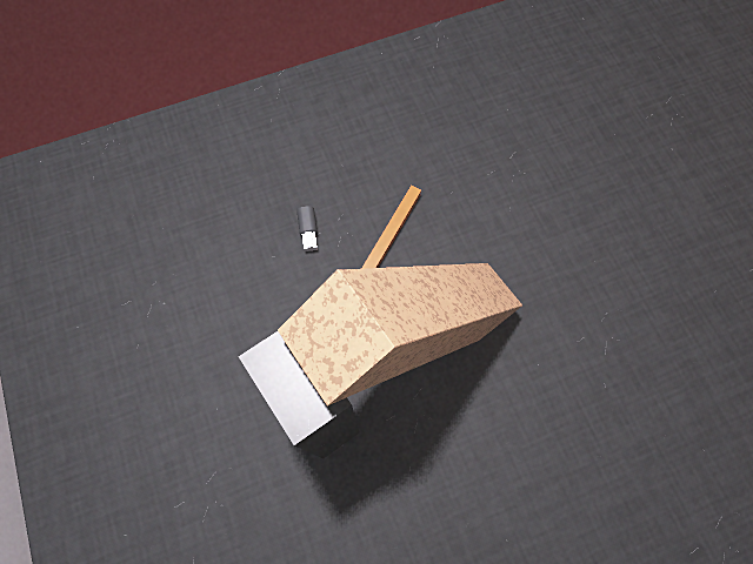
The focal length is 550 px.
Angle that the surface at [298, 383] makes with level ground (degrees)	0
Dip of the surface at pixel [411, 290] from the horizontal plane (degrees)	54
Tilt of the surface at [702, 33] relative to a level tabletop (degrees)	0
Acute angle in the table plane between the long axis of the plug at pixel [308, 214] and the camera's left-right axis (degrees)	81
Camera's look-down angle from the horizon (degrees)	70
